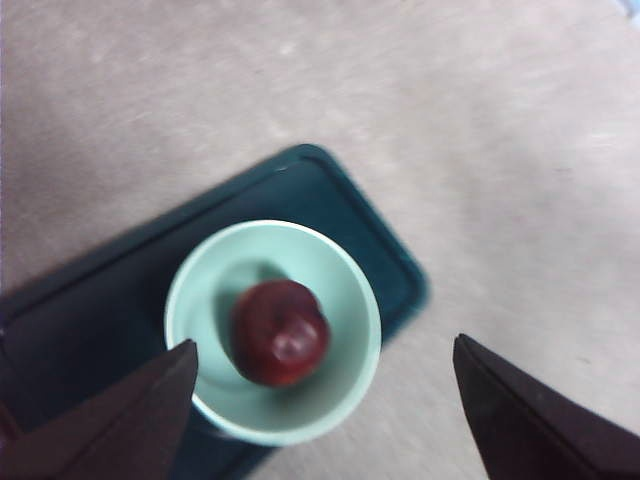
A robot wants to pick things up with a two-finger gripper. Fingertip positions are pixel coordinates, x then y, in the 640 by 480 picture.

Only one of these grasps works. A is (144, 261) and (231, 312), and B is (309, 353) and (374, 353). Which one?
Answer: A

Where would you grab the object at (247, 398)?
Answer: [[250, 205], [270, 292]]

